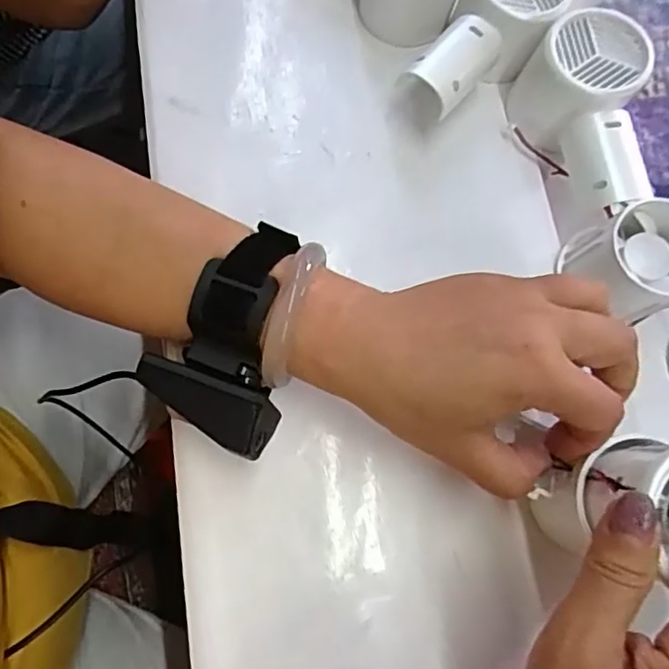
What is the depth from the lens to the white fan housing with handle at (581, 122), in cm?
33.0
